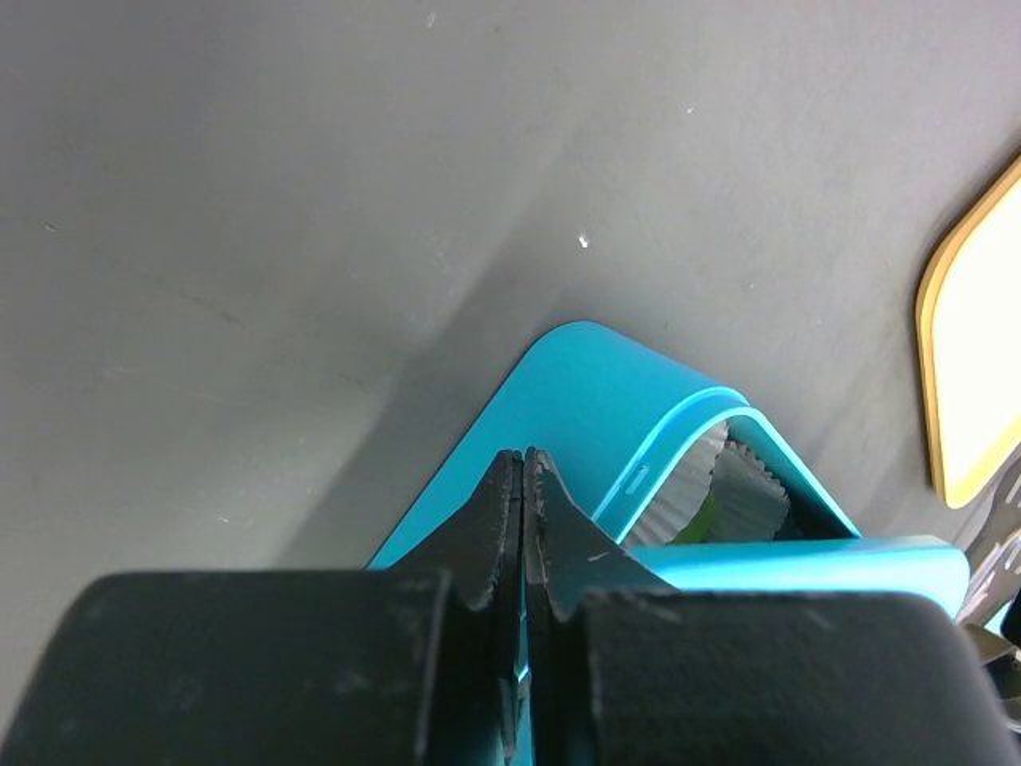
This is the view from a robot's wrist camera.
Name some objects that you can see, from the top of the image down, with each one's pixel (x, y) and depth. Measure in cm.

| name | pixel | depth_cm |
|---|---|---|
| yellow and white tray | [969, 296] | 29.8 |
| blue plastic container | [614, 415] | 14.4 |
| crinkled gray plastic piece | [678, 500] | 19.5 |
| crinkled gray plastic piece | [752, 505] | 22.1 |
| green plastic piece | [704, 513] | 22.8 |

